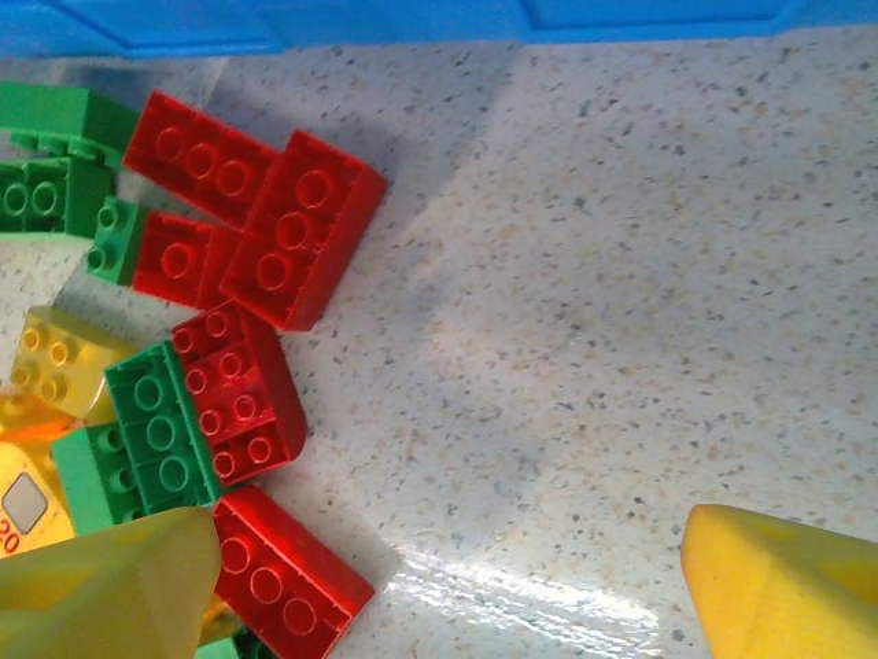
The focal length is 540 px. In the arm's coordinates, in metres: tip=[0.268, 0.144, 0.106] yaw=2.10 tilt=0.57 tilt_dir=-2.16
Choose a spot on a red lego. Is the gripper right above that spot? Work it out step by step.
Red lego: pixel (284, 584)
Spot straight below the gripper: (522, 448)
Gap right in the picture ≈ -0.081 m
Gap up in the picture ≈ -0.047 m
Picture right, in the arm's axes = (cos(yaw), sin(yaw)) = (cos(2.10), sin(2.10)) = (-0.505, 0.863)
Picture up, in the arm's axes = (-sin(yaw), cos(yaw)) = (-0.863, -0.505)
Move = gap right * picture right + gap up * picture up = -0.081 * (-0.505, 0.863) + (-0.047) * (-0.863, -0.505) = (0.081, -0.046) m
Goal = tip + move = (0.268, 0.144) + (0.081, -0.046) = (0.349, 0.098) m
Distance to move = sqrt(0.081^2 + (-0.046)^2) = 0.093 m
Lined up (within 0.02 m)? 0.093 >= 0.02, so no
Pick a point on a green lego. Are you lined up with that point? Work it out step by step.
Green lego: pixel (77, 122)
Spot straight below the gripper: (522, 448)
Gap right in the picture ≈ -0.161 m
Gap up in the picture ≈ 0.122 m
Picture right, in the arm's axes = (cos(yaw), sin(yaw)) = (cos(2.10), sin(2.10)) = (-0.505, 0.863)
Picture up, in the arm's axes = (-sin(yaw), cos(yaw)) = (-0.863, -0.505)
Move = gap right * picture right + gap up * picture up = -0.161 * (-0.505, 0.863) + 0.122 * (-0.863, -0.505) = (-0.024, -0.201) m
Goal = tip + move = (0.268, 0.144) + (-0.024, -0.201) = (0.244, -0.057) m
Distance to move = sqrt((-0.024)^2 + (-0.201)^2) = 0.202 m
Lined up (within 0.02 m)? 0.202 >= 0.02, so no
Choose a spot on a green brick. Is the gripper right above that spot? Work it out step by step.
Green brick: pixel (89, 456)
Spot straight below the gripper: (522, 448)
Gap right in the picture ≈ -0.156 m
Gap up in the picture ≈ -0.004 m
Picture right, in the arm's axes = (cos(yaw), sin(yaw)) = (cos(2.10), sin(2.10)) = (-0.505, 0.863)
Picture up, in the arm's axes = (-sin(yaw), cos(yaw)) = (-0.863, -0.505)
Move = gap right * picture right + gap up * picture up = -0.156 * (-0.505, 0.863) + (-0.004) * (-0.863, -0.505) = (0.082, -0.133) m
Goal = tip + move = (0.268, 0.144) + (0.082, -0.133) = (0.350, 0.011) m
Distance to move = sqrt(0.082^2 + (-0.133)^2) = 0.156 m
Lined up (within 0.02 m)? 0.156 >= 0.02, so no
